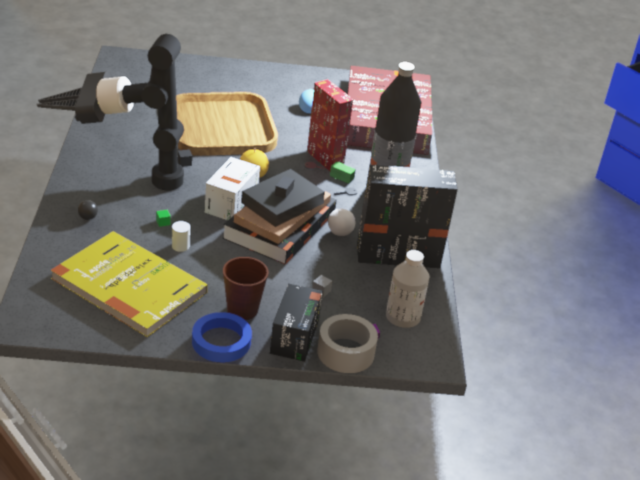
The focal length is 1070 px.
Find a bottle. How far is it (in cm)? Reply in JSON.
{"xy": [397, 121], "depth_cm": 221.3}
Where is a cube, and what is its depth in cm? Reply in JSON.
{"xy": [322, 285], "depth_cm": 204.8}
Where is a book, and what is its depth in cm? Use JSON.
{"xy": [129, 283], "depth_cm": 200.3}
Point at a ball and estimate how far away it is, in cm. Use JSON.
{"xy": [87, 210], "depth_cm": 215.3}
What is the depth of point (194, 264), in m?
2.10
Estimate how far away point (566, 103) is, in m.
4.10
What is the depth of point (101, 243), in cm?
208.9
